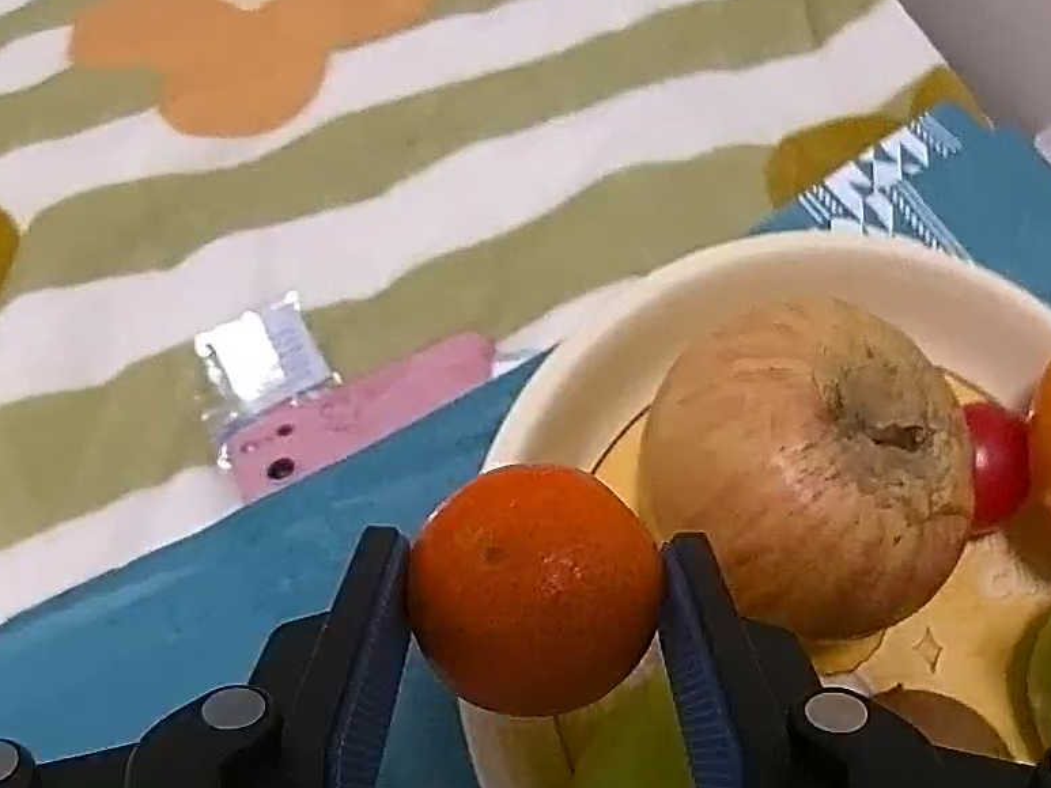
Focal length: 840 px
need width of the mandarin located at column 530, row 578 About 34 millimetres
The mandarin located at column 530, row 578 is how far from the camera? About 103 millimetres
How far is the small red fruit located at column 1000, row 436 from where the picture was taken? About 185 millimetres
